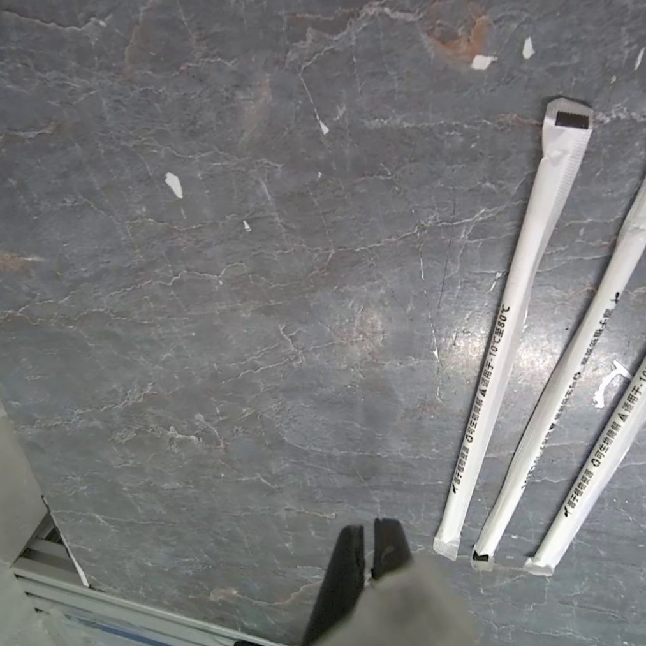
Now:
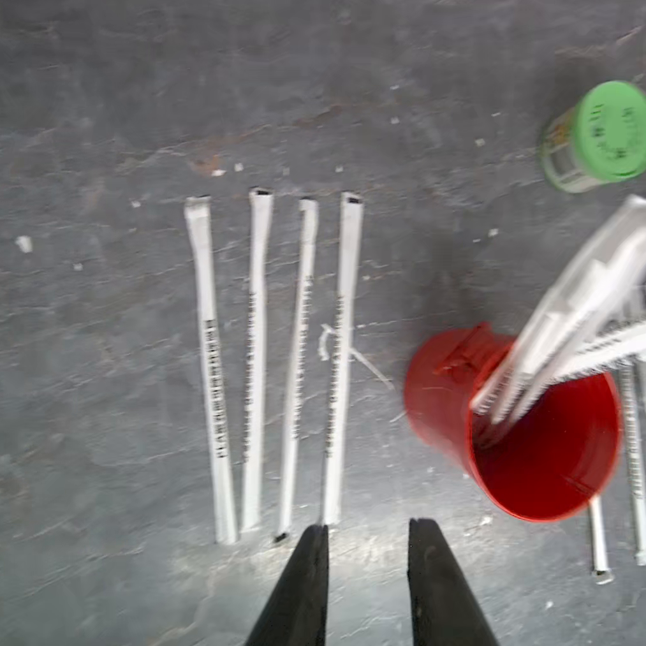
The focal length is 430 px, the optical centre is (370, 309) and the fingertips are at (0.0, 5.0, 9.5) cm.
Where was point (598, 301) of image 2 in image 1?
out of view
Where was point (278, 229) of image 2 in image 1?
[583, 192]
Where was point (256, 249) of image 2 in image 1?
[531, 232]
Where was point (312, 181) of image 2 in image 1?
out of view
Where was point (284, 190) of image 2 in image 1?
[620, 107]
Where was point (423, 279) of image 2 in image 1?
out of view
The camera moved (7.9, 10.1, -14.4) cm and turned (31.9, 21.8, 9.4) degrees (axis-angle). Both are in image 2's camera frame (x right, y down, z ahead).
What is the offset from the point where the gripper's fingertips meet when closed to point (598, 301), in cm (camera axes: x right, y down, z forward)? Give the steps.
In image 1: out of view, so can't triangulate
Depth ≈ 18.1 cm
Right of the camera = (x - centre x) × depth / focal length = (598 - 370) × 18.1 / 430 = 9.6 cm
Down from the camera = (y - centre y) × depth / focal length = (301 - 309) × 18.1 / 430 = -0.3 cm
From the fingertips = (right, down, depth) - fingertips = (9.6, -0.3, 18.1) - (0.0, 5.0, 9.5) = (9.6, -5.3, 8.6) cm
Between the fingers? no
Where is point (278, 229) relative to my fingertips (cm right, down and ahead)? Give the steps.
In image 1: (583, 192)
Lens distortion: small
Corrected for the turn = (583, 192) rotated by (-31.9, -21.8, -9.4) degrees = (401, 422)
Parallax in y = 422 - 229 = 193 px
Pixels from centre = 422 - 309 = 113 px
Depth = (focal length × move down - pixels from centre × move ahead) / parallax = (430 × 10.1 - 113 × (-14.4)) / 193 = (4343 - (-1627.2)) / 193 = 5970.2 / 193 = 30.9 cm
Right of the camera ≈ -6.6 cm
Down from the camera ≈ -5.4 cm
From the fingertips = (right, down, depth) - fingertips = (-6.6, -5.4, 30.9) - (0.0, 5.0, 9.5) = (-6.6, -10.4, 21.4) cm
Between the fingers? no
